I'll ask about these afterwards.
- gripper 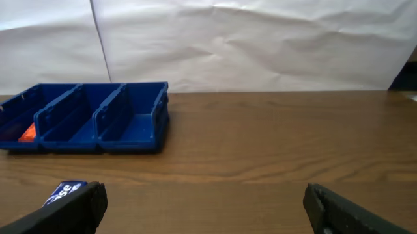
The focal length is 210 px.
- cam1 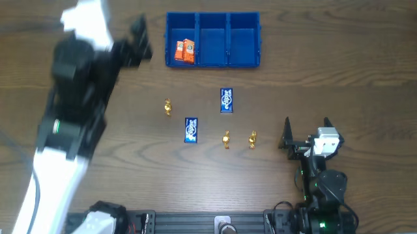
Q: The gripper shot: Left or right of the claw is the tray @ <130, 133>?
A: Left
